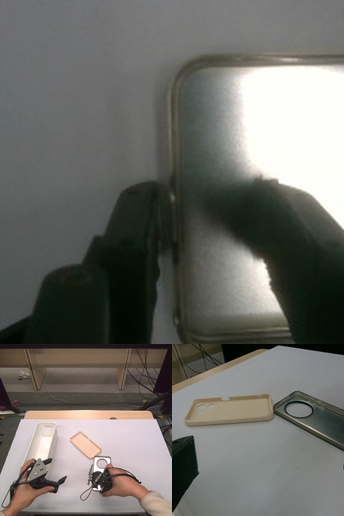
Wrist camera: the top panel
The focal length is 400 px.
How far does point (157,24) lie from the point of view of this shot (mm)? 103 millimetres
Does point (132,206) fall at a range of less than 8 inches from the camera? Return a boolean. True
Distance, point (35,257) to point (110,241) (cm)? 5.5 centimetres
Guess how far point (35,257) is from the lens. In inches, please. 4.5 inches
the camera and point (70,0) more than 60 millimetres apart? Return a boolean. True
